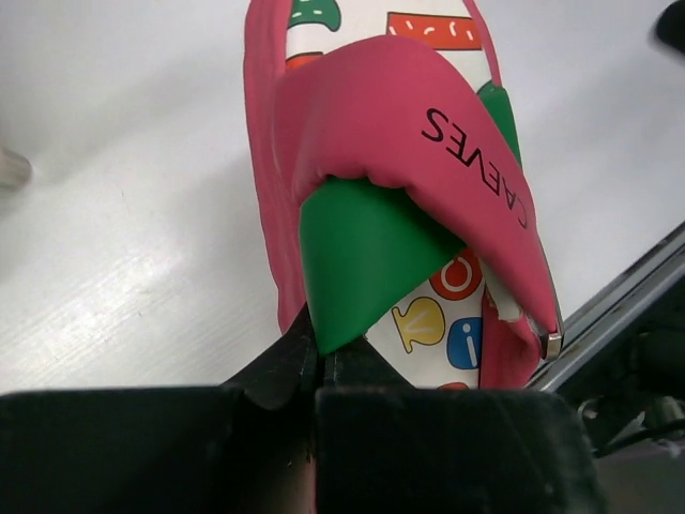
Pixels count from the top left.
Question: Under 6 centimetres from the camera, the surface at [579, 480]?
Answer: yes

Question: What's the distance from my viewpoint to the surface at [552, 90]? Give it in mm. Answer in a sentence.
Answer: The camera is separated from the surface at [552, 90] by 368 millimetres.

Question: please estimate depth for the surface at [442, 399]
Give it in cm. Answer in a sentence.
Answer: Measured from the camera, the surface at [442, 399] is 3.3 centimetres away.

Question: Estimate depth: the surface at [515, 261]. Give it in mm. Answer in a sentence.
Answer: The distance between the lens and the surface at [515, 261] is 109 millimetres.

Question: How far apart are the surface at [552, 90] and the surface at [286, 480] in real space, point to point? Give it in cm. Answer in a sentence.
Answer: The vector from the surface at [552, 90] to the surface at [286, 480] has a length of 40.6 centimetres.

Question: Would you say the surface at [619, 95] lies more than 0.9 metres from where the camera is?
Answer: no

